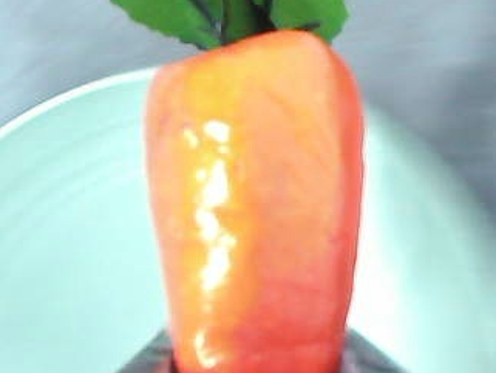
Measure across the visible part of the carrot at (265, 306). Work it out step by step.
True size ≈ 3.2 cm
Endpoints: (171, 314), (348, 299)
Size in pixels = √((348 − 171)² + (314 − 299)²) = 178 px
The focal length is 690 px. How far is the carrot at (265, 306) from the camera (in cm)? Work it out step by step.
Distance from the camera = focal length × true size ÷ size in pixels = 690 × 3.2 ÷ 178 = 12.4 cm
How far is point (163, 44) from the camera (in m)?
0.270
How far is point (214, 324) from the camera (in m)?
0.119
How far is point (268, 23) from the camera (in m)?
0.133
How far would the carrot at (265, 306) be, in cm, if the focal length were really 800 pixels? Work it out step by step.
Distance from the camera = focal length × true size ÷ size in pixels = 800 × 3.2 ÷ 178 = 14.4 cm
